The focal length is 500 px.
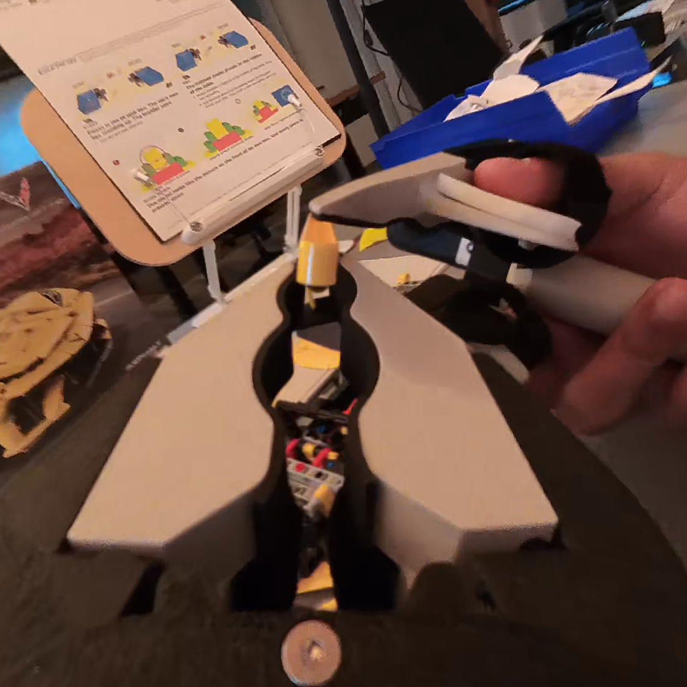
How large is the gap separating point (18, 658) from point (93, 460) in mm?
26

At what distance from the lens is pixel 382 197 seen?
0.15 metres

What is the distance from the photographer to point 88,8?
54.3cm

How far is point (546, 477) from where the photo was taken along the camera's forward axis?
0.247 ft

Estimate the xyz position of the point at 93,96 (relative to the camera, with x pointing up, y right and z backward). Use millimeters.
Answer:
(279, -279, -521)

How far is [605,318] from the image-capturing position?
0.18 metres

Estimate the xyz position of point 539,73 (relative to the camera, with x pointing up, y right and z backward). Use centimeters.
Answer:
(38.6, 27.4, -68.0)

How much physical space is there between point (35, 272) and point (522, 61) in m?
0.66

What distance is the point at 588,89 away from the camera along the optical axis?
1.998 feet

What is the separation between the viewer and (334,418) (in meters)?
0.29

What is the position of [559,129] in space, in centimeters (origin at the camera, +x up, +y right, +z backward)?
(23.0, 22.5, -51.3)

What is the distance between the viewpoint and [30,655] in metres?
0.05

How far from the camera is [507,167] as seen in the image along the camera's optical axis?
0.16m

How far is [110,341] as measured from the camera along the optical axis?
0.52 metres
